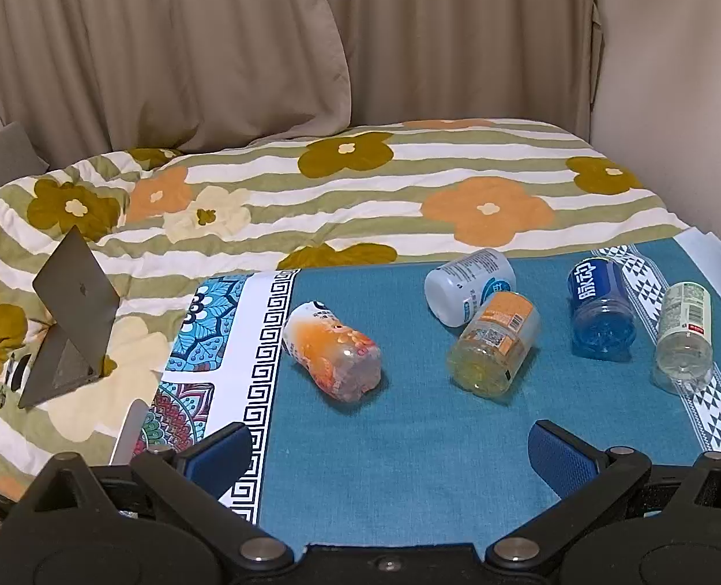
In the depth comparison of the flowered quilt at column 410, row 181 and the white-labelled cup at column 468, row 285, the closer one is the white-labelled cup.
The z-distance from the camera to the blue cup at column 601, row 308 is 34 cm.
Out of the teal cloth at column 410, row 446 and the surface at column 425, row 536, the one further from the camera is the teal cloth at column 410, row 446.
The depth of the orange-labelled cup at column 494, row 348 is 33 cm.
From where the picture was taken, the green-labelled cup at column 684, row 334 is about 31 cm away.
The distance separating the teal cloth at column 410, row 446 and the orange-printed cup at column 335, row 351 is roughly 10 cm.
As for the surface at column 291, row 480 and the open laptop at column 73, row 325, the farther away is the open laptop at column 73, row 325.
